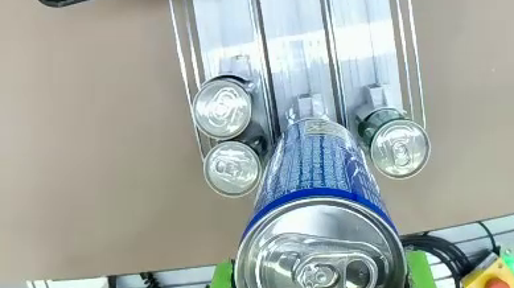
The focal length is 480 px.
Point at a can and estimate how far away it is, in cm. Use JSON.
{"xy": [321, 259], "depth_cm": 13.6}
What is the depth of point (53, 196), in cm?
56.9
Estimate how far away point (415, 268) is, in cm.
13.8
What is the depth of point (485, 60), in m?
0.519
